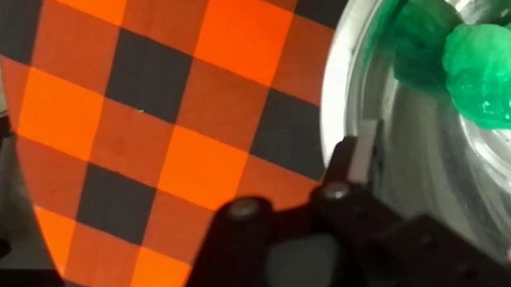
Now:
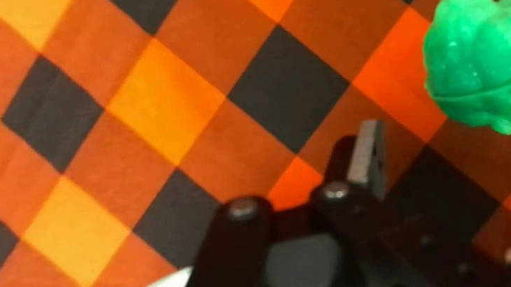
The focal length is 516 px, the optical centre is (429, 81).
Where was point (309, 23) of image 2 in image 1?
out of view
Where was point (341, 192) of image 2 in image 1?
on the gripper
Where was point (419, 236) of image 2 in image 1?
on the gripper
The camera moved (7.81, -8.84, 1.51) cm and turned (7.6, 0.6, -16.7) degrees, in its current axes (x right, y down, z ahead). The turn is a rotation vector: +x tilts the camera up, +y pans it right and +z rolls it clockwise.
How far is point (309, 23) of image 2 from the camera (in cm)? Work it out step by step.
In image 1: out of view, so can't triangulate
Depth by eye ~ 21.8 cm
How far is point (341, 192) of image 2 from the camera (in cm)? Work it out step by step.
In image 1: it moves with the camera, so can't triangulate
Depth by eye ~ 11.4 cm
